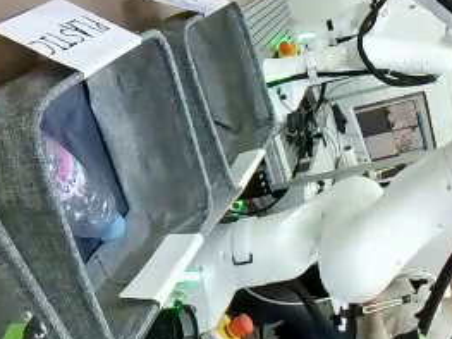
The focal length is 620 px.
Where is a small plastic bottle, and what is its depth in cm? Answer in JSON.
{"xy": [88, 200], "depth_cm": 63.2}
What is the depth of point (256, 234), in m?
0.970
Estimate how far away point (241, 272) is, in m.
0.990
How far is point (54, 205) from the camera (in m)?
0.427
